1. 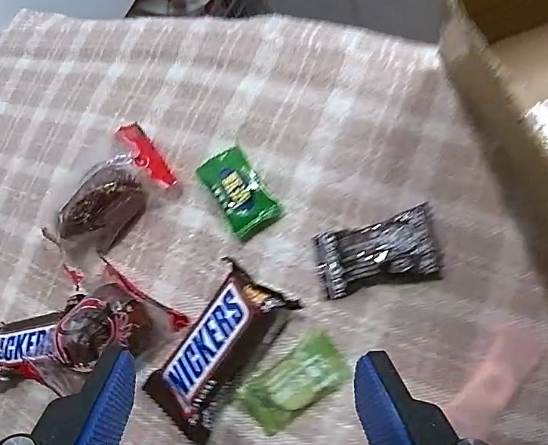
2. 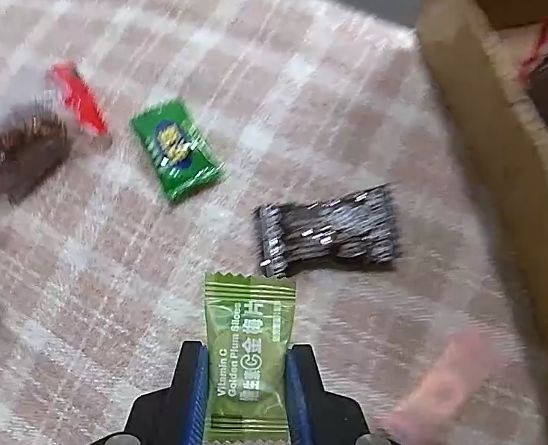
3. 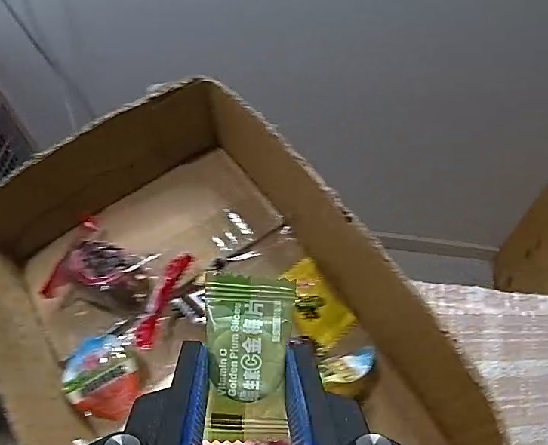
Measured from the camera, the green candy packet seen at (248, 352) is 11.5 centimetres away.
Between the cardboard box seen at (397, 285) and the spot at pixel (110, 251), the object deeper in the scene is the spot at pixel (110, 251).
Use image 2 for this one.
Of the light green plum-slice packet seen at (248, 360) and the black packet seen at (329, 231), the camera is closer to the light green plum-slice packet.
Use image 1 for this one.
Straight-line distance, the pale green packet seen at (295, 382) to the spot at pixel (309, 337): 1.9 centimetres.
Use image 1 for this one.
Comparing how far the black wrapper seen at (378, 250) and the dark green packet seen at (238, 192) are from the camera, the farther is the dark green packet.
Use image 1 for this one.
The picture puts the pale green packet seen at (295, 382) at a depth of 17.8 centimetres.
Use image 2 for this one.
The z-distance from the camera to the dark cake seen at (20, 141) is 16.8 centimetres.
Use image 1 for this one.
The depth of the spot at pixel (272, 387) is 18.0 centimetres.
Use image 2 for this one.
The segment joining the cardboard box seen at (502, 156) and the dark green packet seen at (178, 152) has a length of 12.2 centimetres.
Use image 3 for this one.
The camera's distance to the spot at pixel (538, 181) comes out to 71.9 centimetres.
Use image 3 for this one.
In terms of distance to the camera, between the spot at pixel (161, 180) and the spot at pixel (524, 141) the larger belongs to the spot at pixel (524, 141).
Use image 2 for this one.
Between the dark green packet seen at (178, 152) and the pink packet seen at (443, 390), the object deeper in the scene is the dark green packet.
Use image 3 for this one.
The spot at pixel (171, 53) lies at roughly 60.3 centimetres from the camera.
